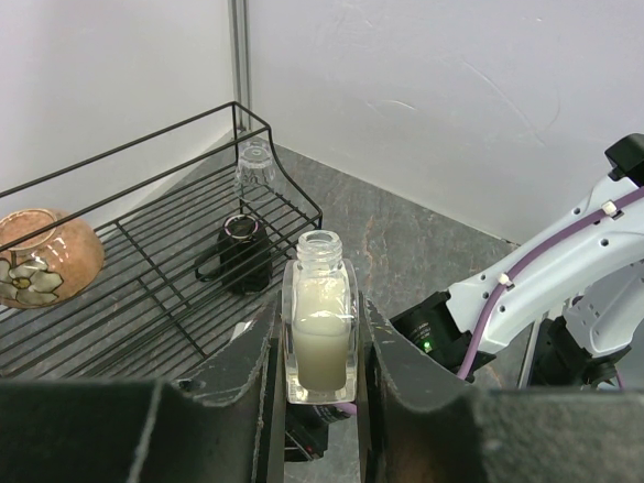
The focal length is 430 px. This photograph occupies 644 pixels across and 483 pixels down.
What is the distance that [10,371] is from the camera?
579 mm

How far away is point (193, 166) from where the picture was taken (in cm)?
89.0

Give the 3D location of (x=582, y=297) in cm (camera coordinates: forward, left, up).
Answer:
(50.1, -31.0, -6.7)

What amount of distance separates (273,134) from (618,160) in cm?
80.3

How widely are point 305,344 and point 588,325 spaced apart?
1.670 ft

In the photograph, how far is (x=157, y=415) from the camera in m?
0.038

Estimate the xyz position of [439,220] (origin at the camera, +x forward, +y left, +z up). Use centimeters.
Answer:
(85.8, -23.5, 4.2)

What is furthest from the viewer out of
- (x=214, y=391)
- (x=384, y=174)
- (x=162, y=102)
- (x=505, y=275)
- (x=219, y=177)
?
(x=384, y=174)

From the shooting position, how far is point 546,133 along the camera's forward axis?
0.723 m

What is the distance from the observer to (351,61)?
81.4 centimetres

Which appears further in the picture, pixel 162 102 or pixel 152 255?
pixel 162 102

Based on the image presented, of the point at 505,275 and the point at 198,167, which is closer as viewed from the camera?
the point at 505,275

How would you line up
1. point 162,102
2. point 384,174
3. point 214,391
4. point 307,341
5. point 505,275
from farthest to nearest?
point 384,174, point 162,102, point 505,275, point 307,341, point 214,391

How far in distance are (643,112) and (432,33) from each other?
345 millimetres

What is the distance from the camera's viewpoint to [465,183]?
85.8 centimetres

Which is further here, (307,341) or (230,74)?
(230,74)

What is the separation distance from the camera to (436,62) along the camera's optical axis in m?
0.739

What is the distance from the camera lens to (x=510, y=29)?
65.3 centimetres

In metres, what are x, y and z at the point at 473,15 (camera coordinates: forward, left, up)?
(0.666, -0.236, 0.351)

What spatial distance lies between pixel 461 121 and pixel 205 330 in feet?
1.876

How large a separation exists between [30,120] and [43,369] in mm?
338

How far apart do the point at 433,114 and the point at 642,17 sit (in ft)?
1.077

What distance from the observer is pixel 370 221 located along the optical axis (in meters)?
0.838
